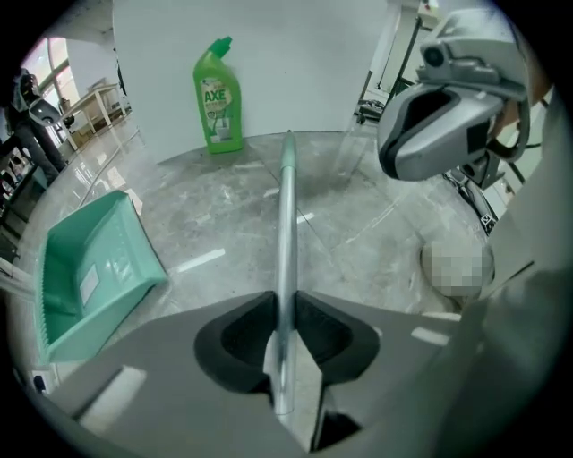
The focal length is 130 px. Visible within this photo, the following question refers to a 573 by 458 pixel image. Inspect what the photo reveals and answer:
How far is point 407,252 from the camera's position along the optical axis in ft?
0.636

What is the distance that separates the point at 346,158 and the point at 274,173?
0.723 ft

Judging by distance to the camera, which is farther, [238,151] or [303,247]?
[238,151]

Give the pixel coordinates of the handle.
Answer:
(286,207)

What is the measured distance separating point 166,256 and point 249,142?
313 mm

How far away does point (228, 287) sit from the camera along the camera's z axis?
13.9 cm

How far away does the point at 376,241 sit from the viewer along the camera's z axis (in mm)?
197

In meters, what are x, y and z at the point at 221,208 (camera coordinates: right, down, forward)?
(-0.095, -0.030, 0.192)

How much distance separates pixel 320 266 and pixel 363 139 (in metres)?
0.575

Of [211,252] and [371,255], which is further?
[371,255]

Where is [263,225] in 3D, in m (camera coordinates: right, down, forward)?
(-0.029, -0.004, 0.185)

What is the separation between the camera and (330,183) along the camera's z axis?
255 mm

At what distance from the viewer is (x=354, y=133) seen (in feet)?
1.563

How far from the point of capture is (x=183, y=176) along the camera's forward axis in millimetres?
221

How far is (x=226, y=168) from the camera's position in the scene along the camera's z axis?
243mm

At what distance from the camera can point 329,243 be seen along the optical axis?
0.184 m

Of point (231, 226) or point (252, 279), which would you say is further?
point (231, 226)

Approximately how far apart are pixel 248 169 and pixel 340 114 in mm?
433
